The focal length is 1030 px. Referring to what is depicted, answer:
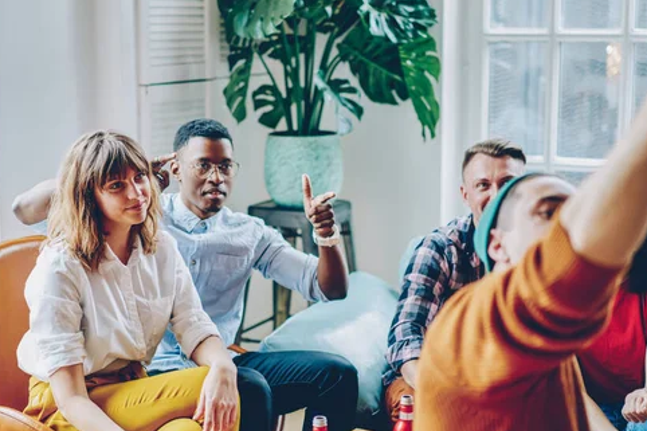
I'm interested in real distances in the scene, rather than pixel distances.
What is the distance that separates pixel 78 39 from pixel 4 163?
523 millimetres

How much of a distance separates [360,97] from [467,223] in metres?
1.08

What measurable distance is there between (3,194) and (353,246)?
1.49m

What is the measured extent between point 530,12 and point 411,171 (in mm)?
798

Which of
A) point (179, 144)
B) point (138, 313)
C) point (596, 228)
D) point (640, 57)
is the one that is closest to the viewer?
point (596, 228)

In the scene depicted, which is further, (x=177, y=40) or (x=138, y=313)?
(x=177, y=40)

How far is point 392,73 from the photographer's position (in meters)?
3.64

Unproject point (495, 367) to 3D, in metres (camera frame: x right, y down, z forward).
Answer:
(0.17, 0.15, 1.04)

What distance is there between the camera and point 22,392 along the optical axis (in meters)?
2.48

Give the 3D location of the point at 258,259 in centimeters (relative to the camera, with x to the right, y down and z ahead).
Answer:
(-19, 13, 299)

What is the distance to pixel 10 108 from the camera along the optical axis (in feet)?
9.89

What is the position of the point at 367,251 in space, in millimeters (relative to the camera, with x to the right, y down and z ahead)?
(179, 149, 4235)

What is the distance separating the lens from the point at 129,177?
2.32 meters

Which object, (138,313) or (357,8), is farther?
(357,8)

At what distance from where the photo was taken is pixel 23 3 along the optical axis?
3.04 m

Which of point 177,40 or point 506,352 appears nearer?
point 506,352

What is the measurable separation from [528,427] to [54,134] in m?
2.39

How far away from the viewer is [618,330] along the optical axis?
8.96 ft

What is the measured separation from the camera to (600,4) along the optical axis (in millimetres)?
3527

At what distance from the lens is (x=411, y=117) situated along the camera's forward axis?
405 centimetres

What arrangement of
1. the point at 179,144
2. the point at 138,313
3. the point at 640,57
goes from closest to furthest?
the point at 138,313
the point at 179,144
the point at 640,57

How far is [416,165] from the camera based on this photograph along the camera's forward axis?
13.4 ft

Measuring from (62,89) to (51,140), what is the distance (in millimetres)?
169
